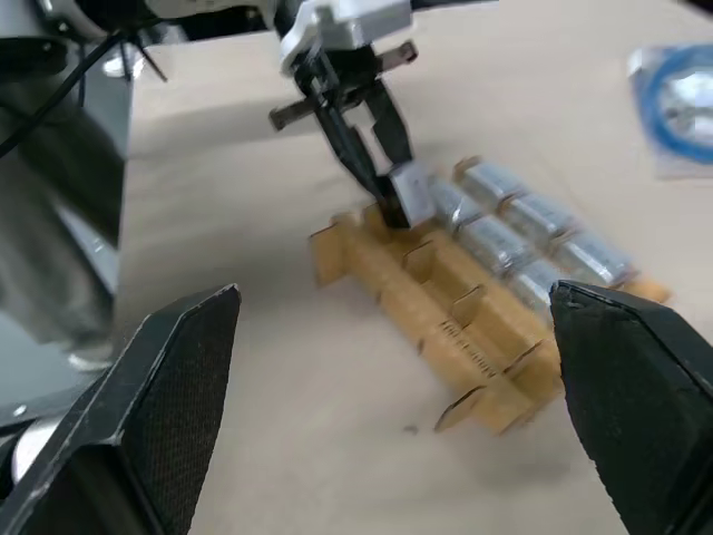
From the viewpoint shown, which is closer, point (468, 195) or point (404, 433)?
point (404, 433)

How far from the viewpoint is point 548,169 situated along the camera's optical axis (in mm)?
401

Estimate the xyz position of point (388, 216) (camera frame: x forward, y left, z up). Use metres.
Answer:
(0.305, -0.025, 0.035)

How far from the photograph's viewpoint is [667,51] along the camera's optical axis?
0.449 metres

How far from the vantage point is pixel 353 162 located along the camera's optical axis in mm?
285

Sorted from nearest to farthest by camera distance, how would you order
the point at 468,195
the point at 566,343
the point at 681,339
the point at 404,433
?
the point at 681,339 → the point at 566,343 → the point at 404,433 → the point at 468,195

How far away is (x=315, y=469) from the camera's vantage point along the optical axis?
0.249 m

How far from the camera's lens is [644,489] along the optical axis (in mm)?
66

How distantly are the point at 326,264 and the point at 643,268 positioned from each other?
0.239 metres

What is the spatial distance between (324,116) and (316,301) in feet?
0.418

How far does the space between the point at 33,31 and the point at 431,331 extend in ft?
1.050

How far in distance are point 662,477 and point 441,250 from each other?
0.786ft

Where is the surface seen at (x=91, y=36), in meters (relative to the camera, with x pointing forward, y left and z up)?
(0.298, 0.179, 0.159)

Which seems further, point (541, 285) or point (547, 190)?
point (547, 190)

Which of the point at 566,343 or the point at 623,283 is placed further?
the point at 623,283

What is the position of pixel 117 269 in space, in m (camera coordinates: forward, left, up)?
(0.353, 0.190, -0.002)

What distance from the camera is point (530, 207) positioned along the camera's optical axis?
312 mm

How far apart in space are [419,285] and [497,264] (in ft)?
0.170

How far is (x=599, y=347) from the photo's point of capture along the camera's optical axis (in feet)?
0.259

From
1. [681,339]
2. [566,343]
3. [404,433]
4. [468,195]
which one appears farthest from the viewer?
[468,195]

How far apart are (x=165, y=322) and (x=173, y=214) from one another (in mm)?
343

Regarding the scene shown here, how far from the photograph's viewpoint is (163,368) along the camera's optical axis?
0.209ft

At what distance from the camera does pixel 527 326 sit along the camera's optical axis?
263 mm
